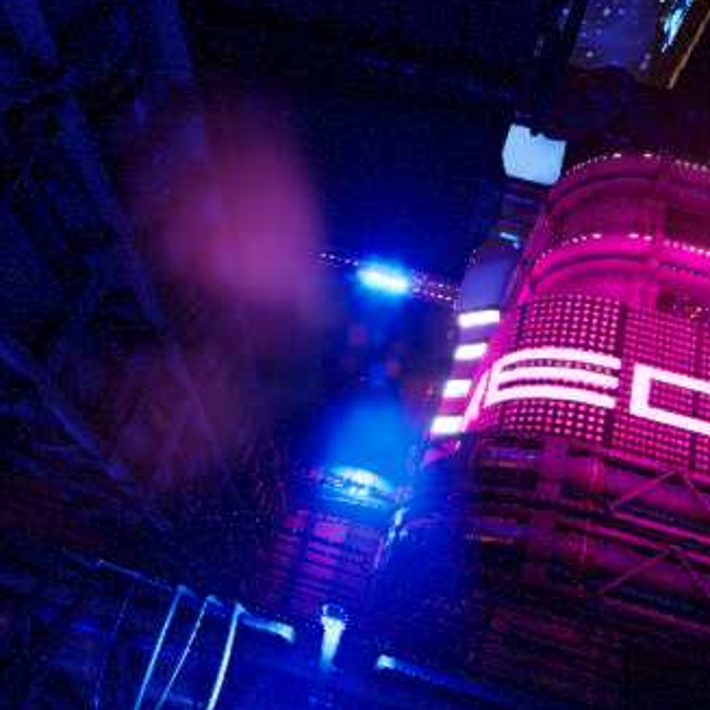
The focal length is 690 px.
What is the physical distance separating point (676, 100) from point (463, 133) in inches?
1408

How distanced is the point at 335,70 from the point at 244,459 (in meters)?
13.4

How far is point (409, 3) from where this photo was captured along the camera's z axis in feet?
26.6

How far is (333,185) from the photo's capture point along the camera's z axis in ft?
37.2

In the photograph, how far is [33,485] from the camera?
31426mm

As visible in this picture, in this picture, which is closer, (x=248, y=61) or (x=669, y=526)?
(x=248, y=61)

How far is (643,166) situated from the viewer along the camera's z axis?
100 feet

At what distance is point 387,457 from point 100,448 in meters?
12.7

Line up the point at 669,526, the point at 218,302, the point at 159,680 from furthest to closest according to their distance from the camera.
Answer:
the point at 669,526
the point at 218,302
the point at 159,680

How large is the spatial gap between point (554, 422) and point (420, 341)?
1105 cm

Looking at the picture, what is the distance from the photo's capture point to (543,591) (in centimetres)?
2287

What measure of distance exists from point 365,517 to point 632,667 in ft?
37.3

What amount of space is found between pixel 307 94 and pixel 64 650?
9.10m

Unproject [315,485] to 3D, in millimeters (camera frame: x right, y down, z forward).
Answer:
(-1447, 4984, 26652)

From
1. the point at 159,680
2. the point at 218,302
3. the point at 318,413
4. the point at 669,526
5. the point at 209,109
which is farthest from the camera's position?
the point at 669,526

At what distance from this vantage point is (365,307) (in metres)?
13.8

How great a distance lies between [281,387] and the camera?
62.2ft

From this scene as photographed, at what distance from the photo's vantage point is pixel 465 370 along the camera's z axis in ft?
138

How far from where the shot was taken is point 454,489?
22.7 m

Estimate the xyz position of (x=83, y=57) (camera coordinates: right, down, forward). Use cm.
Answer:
(-293, -323, 764)

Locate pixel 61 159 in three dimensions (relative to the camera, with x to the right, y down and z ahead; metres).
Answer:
(-3.63, -2.43, 8.78)

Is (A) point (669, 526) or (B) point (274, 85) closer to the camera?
(B) point (274, 85)

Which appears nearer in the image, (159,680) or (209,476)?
(159,680)
